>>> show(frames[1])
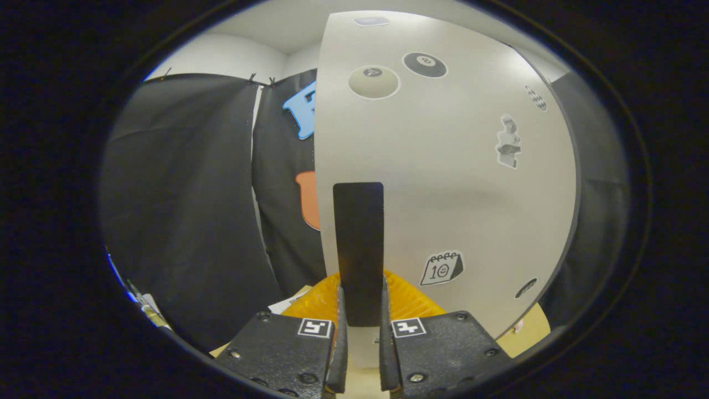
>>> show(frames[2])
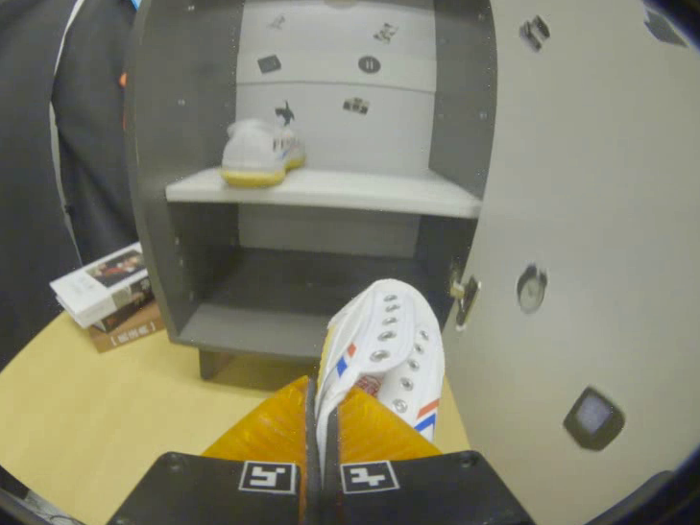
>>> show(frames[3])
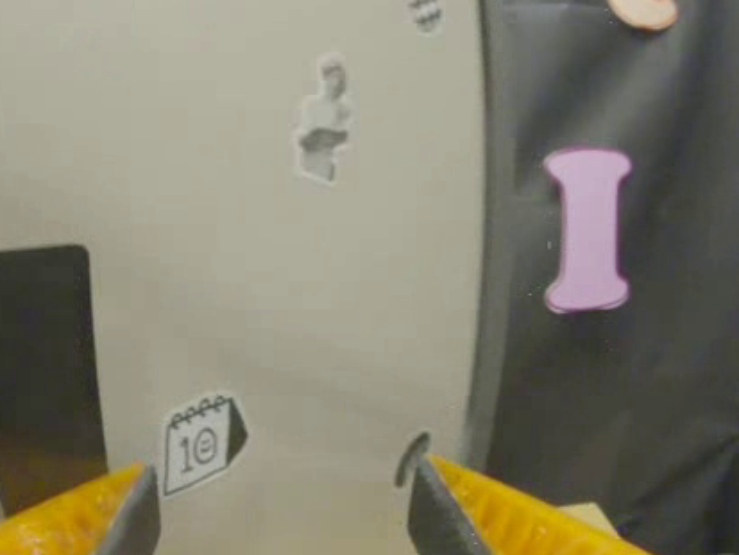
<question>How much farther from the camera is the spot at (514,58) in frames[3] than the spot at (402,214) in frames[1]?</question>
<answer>657mm</answer>
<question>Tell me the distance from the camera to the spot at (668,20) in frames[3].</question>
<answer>798mm</answer>
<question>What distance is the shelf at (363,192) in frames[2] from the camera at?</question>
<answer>319mm</answer>
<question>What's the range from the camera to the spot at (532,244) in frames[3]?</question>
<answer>864mm</answer>
